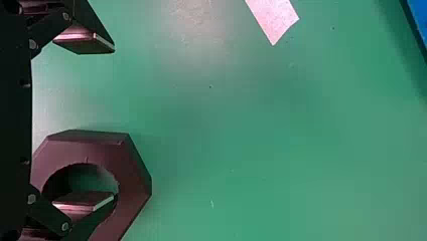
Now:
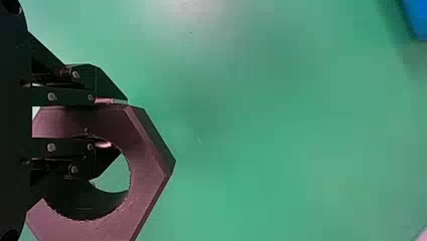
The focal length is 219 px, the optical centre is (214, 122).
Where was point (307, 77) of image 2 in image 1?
[331, 134]
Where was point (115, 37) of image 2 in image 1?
[129, 90]
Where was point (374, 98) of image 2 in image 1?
[401, 156]
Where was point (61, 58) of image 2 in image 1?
[70, 110]
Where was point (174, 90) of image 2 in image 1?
[188, 147]
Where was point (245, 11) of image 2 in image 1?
[267, 65]
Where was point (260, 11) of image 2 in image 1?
[283, 65]
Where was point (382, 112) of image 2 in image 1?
[410, 172]
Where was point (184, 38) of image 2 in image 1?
[203, 92]
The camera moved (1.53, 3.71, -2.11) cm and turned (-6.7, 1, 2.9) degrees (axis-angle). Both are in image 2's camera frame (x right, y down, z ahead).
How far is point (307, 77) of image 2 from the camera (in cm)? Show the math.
In image 1: (331, 134)
Lens distortion: small
With the camera's turn undone = (331, 134) rotated by (6.7, -1, -2.9) degrees = (326, 103)
Shift in y = 103 − 77 = 26 px
Pixels from centre = 103 − 122 = -19 px
Depth = (focal length × move down − pixels from centre × move ahead) ÷ shift = (219 × 3.71 − (-19) × (-2.11)) ÷ 26 = (812.49 − 40.09) ÷ 26 = 772.4 ÷ 26 = 29.7 cm
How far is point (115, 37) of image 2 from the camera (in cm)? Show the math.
In image 1: (129, 90)
Lens distortion: small
With the camera's turn undone = (129, 90) rotated by (6.7, -1, -2.9) degrees = (120, 68)
Shift in y = 68 − 37 = 31 px
Pixels from centre = 68 − 122 = -54 px
Depth = (focal length × move down − pixels from centre × move ahead) ÷ shift = (219 × 3.71 − (-54) × (-2.11)) ÷ 31 = (812.49 − 113.94) ÷ 31 = 698.55 ÷ 31 = 22.5 cm
